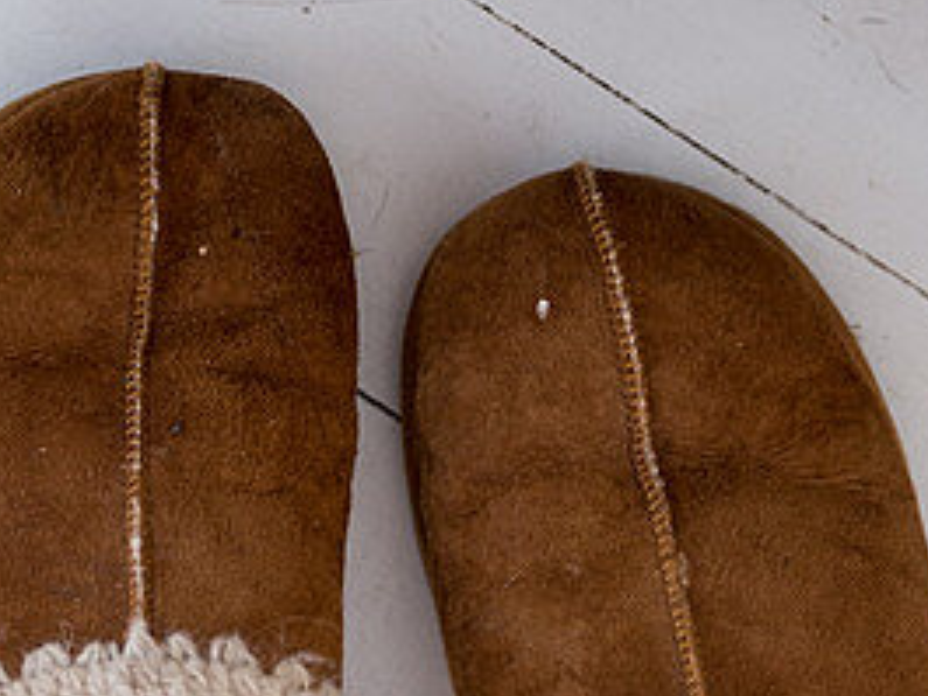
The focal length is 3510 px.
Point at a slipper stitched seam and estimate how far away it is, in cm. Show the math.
Position in the image: (141, 344)
Opposite edges: (134, 634), (152, 68)
Size in the image = sqrt((152 - 134)^2 + (634 - 68)^2) = 566 px
Actual size ≈ 11.9 cm
Depth = focal length * actual size / size in the image = 3510 * 11.9 / 566 = 73.8 cm
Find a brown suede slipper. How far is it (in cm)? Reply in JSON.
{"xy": [75, 659], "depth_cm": 70.3}
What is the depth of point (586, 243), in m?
0.73
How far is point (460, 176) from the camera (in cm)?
75.5
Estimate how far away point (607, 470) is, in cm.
73.0
